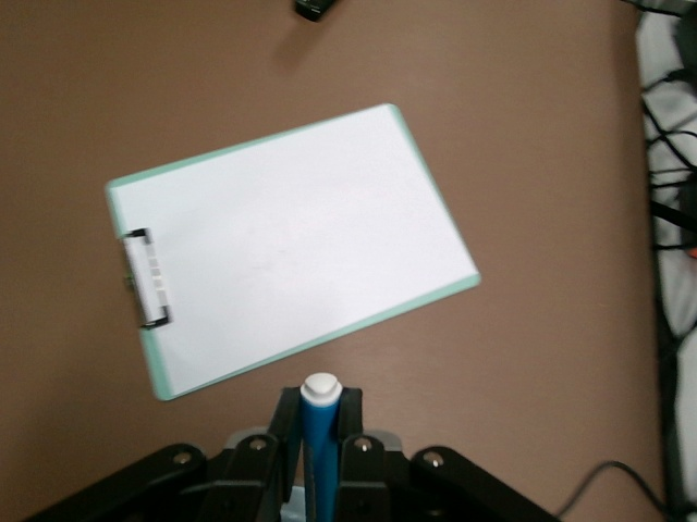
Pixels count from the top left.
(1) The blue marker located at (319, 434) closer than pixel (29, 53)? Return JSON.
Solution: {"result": true}
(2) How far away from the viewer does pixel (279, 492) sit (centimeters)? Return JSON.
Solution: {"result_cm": 11.8}
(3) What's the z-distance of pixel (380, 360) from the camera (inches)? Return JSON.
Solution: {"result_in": 14.8}
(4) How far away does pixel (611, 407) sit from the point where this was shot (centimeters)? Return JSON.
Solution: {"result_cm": 37.8}
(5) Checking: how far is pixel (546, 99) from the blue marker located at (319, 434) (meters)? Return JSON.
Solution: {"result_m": 0.483}
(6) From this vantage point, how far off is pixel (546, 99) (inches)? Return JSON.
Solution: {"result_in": 19.2}
